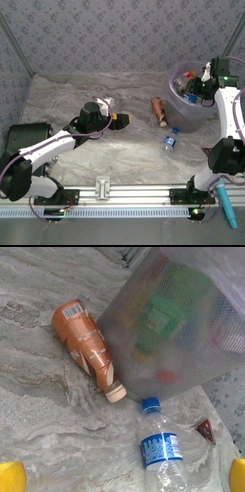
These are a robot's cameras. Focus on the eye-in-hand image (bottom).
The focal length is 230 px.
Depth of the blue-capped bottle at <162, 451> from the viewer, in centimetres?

33.2 cm.

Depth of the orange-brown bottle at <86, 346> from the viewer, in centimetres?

33.6 cm.

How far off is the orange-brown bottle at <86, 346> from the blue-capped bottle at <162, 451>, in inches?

7.4 in.

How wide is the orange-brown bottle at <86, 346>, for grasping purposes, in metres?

0.054 m.

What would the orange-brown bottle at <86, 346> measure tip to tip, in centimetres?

16.3 cm.

